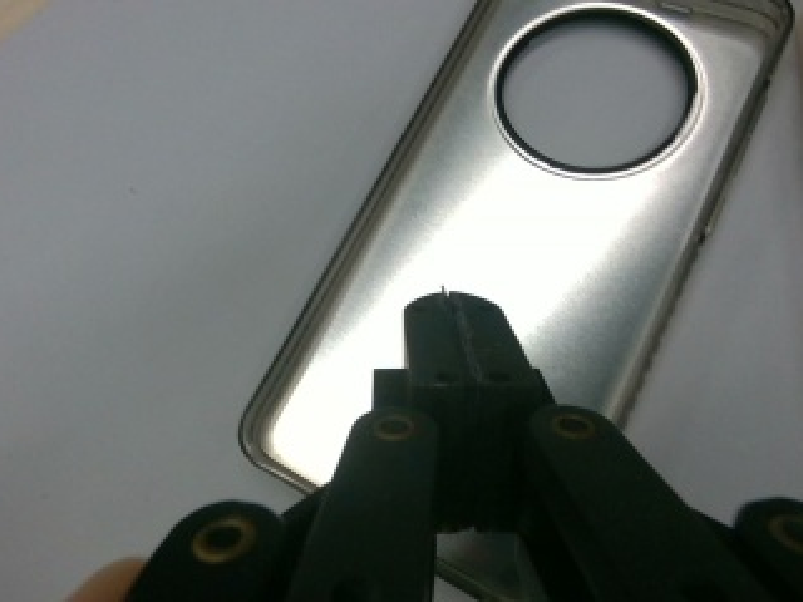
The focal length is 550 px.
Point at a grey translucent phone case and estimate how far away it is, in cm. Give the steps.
Location: (545, 234)
Opposite edges: (391, 159), (667, 315)
Apparent size = sqrt((667 - 391)**2 + (315 - 159)**2) = 317 px
True size ~ 8.5 cm
Distance from the camera = focal length * true size / apparent size = 550 * 8.5 / 317 = 14.7 cm
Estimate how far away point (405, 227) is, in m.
0.152
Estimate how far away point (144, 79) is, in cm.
18.5
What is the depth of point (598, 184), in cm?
14.7
